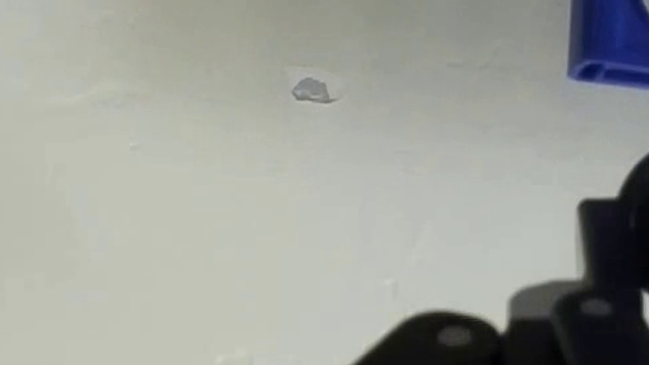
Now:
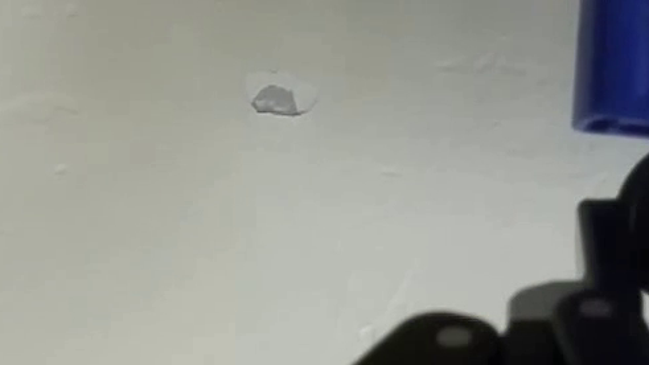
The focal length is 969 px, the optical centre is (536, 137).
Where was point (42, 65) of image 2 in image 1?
[119, 58]
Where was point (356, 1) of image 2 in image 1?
[378, 8]
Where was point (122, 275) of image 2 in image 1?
[184, 233]
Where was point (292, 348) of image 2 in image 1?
[327, 296]
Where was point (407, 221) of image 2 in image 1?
[422, 191]
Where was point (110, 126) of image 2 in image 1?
[174, 109]
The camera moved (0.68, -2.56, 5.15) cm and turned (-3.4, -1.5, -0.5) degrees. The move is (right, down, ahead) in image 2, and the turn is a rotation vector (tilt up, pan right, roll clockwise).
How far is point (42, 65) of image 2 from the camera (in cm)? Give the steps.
In image 1: (119, 58)
Lens distortion: small
Corrected for the turn = (119, 58) rotated by (3.4, 1.5, 0.5) degrees = (147, -3)
Parallax in x = 147 − 42 = 105 px
Pixels from centre = 147 − 536 = -389 px
Depth = (focal length × move right − pixels from centre × move ahead) ÷ parallax = (969 × 0.68 − (-389) × 5.15) ÷ 105 = (658.92 − (-2003.35)) ÷ 105 = 2662.27 ÷ 105 = 25.4 cm
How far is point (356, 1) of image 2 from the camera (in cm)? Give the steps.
In image 1: (378, 8)
Lens distortion: small
Corrected for the turn = (378, 8) rotated by (3.4, 1.5, 0.5) degrees = (404, -52)
Parallax in y = -52 − 1 = -53 px
Pixels from centre = -52 − 137 = -189 px
Depth = (focal length × move down − pixels from centre × move ahead) ÷ parallax = (969 × (-2.56) − (-189) × 5.15) ÷ (-53) = (-2480.64 − (-973.35)) ÷ (-53) = -1507.29 ÷ (-53) = 28.4 cm
